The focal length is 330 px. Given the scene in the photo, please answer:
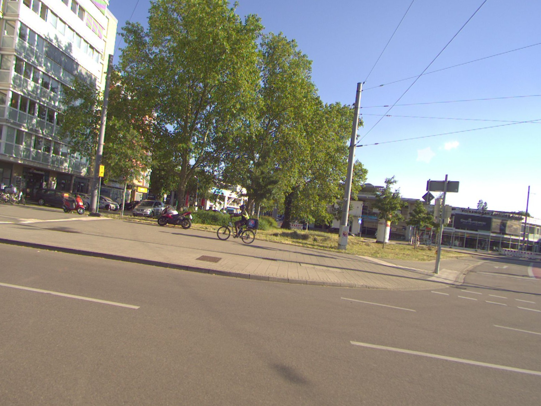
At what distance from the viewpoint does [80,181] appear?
124 ft

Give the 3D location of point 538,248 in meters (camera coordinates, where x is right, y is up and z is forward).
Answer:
(50.99, -8.41, 66.70)

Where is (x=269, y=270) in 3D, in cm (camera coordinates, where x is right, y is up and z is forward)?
(-4, -186, 945)

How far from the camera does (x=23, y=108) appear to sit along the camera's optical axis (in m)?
28.3

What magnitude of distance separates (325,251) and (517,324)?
11.4 m

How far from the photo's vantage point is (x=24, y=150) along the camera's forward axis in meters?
27.6

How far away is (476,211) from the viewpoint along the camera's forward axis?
6226 centimetres

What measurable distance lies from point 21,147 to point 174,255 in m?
26.1

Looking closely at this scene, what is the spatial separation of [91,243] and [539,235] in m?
80.6

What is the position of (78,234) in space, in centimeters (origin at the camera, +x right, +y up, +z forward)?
(-695, -111, 1163)

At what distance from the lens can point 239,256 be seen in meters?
12.0

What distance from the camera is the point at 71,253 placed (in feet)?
26.7

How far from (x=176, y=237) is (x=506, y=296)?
1278cm

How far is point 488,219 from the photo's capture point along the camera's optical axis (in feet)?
205

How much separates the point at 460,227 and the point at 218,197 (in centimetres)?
5146

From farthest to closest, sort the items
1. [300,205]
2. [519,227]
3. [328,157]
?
[519,227] → [300,205] → [328,157]

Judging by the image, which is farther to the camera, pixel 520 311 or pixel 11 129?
pixel 11 129

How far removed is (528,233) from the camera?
65.1 meters

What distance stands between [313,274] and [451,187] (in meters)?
9.87

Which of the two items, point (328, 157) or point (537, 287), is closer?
point (537, 287)

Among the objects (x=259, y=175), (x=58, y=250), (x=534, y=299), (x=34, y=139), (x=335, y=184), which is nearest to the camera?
(x=58, y=250)

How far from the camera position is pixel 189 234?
55.7 feet

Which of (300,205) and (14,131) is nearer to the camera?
(14,131)
